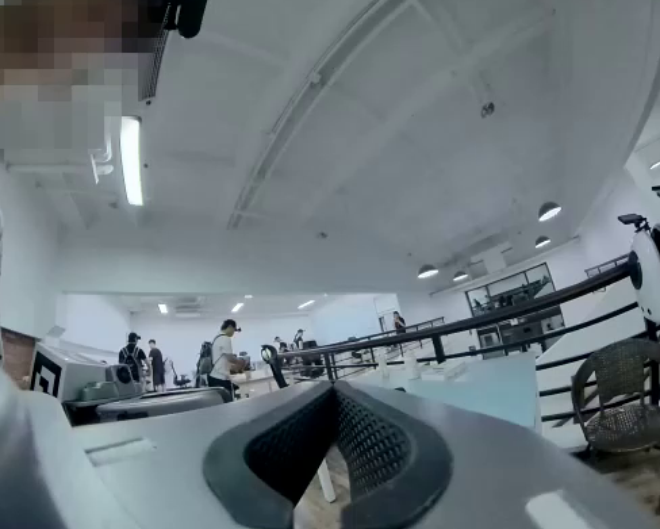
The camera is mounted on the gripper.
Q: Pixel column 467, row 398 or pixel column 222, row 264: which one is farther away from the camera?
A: Pixel column 222, row 264.
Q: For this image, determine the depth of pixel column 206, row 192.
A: 2.89m.
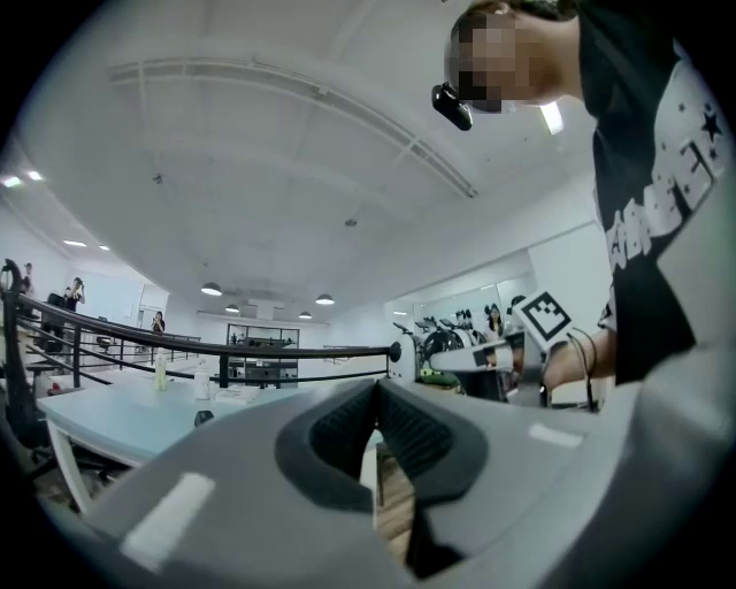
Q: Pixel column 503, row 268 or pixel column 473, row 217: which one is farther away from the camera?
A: Pixel column 503, row 268.
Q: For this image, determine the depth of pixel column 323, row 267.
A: 5.37m.
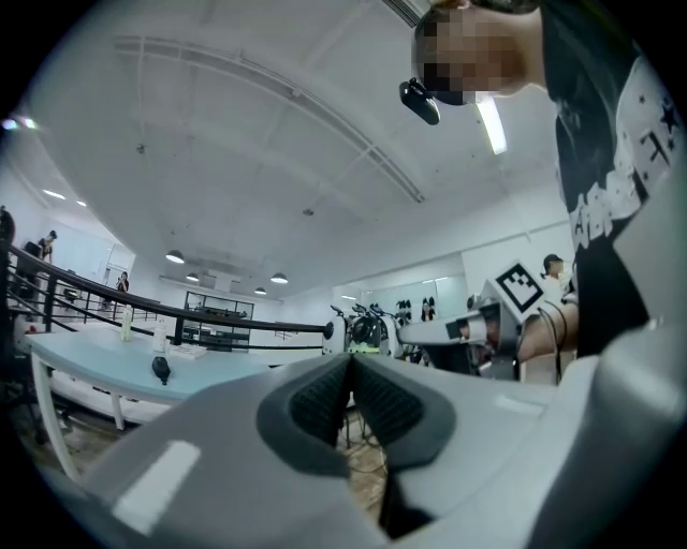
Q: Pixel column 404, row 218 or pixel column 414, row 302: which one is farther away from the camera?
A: Pixel column 414, row 302.
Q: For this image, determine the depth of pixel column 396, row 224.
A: 3.37m.
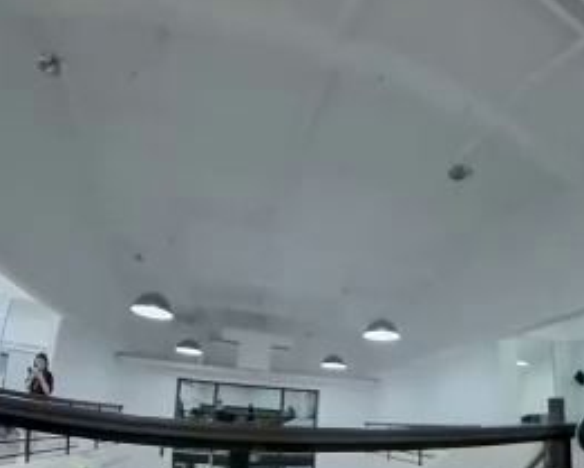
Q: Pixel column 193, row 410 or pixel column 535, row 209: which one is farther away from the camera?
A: Pixel column 193, row 410.
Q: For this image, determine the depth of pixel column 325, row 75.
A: 2.89m.
